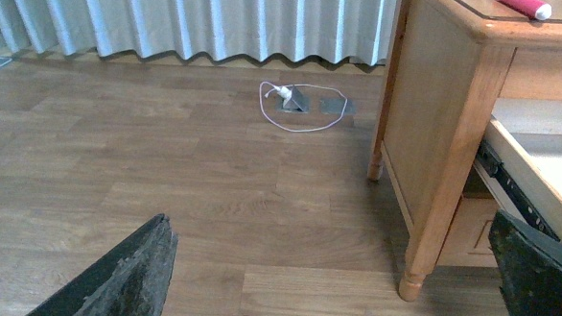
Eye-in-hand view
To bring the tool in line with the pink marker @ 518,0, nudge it right.
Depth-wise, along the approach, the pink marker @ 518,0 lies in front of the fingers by 35.6 centimetres.
